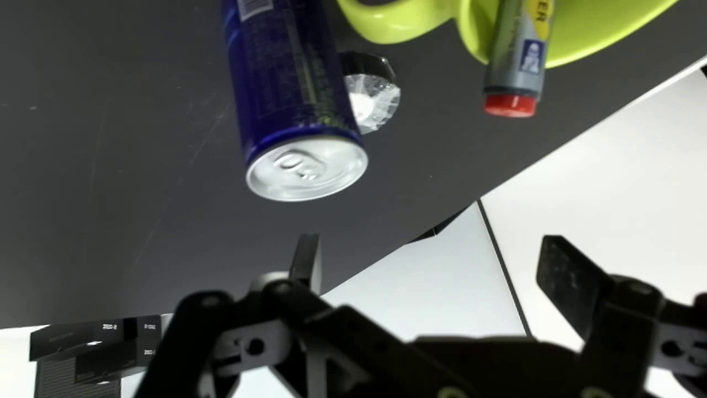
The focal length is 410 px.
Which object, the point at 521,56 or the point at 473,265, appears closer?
the point at 521,56

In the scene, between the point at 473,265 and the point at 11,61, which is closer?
the point at 11,61

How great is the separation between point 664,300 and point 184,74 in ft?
0.859

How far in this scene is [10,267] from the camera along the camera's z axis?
0.439 meters

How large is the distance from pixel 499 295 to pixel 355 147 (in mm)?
1061

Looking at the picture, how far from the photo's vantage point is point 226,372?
0.354 feet

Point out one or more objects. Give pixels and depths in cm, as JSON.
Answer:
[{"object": "marker", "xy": [516, 55], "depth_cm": 13.7}]

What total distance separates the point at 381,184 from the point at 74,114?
29.1 cm

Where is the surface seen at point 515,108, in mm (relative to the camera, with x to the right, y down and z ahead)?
(55, -32, 139)

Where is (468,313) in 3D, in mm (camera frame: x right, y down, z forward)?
(311, 309, 1116)

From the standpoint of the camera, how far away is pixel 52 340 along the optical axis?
3.622ft

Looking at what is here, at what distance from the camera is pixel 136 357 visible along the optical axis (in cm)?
114.6

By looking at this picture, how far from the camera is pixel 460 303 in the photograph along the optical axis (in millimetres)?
1126

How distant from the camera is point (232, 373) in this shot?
0.111m

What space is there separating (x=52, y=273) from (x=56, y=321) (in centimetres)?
23.7

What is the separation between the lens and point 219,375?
0.326 ft

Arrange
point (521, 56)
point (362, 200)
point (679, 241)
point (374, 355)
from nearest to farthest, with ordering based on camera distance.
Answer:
point (374, 355)
point (521, 56)
point (362, 200)
point (679, 241)

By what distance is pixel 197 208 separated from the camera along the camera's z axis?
16.41 inches
